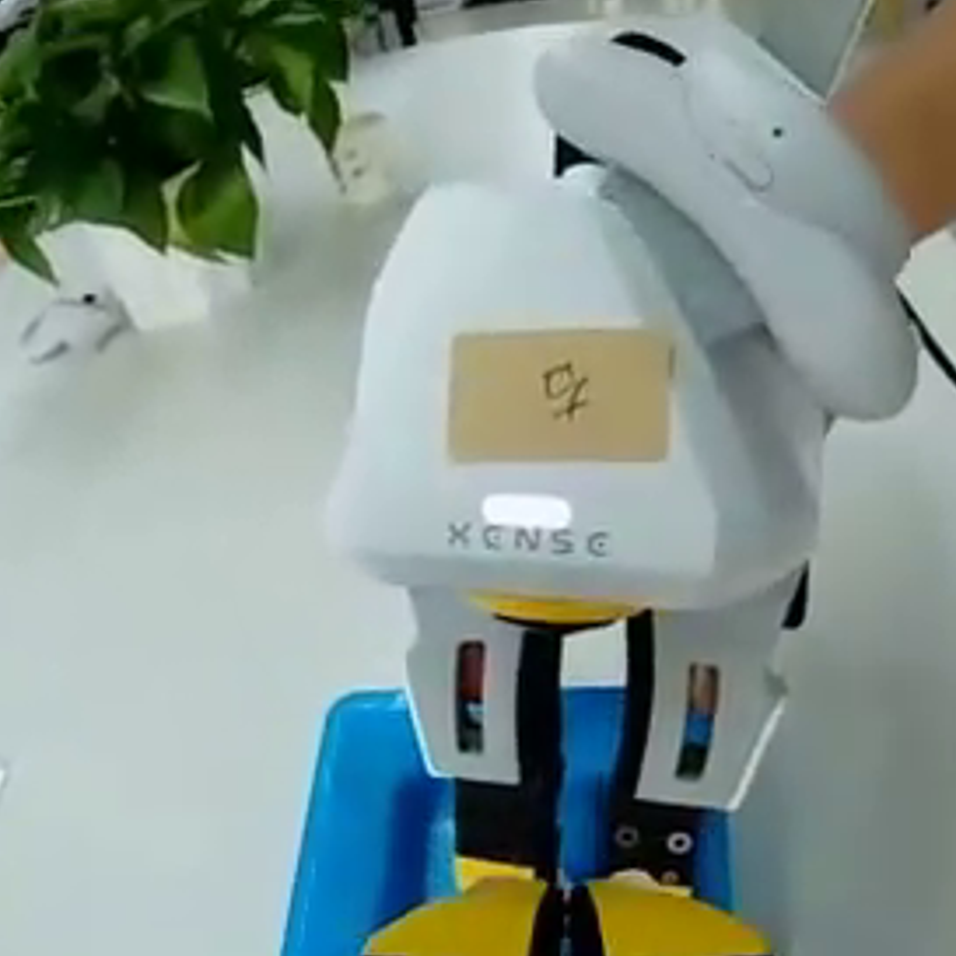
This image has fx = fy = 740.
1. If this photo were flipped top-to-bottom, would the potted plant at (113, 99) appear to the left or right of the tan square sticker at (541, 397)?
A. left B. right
A. left
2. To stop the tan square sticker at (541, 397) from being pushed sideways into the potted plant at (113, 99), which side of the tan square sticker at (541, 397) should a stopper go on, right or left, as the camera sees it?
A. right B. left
B. left
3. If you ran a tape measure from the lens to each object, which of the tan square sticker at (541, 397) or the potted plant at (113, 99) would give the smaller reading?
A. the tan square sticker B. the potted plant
A. the tan square sticker
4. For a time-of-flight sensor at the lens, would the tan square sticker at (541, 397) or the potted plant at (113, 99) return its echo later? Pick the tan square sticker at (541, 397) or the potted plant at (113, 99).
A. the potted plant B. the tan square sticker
A. the potted plant
